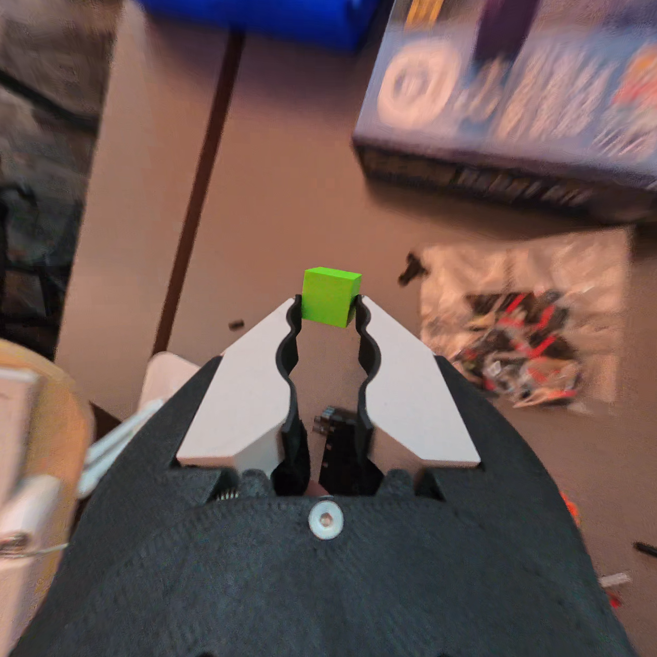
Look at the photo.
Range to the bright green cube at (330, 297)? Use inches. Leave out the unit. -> 5.3
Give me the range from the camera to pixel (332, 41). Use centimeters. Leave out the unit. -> 23.4
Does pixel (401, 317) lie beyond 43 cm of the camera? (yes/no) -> no
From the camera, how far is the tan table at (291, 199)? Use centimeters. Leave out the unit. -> 26.1
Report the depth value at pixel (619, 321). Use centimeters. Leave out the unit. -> 18.6
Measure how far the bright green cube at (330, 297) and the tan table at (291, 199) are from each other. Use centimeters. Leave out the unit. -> 17.0
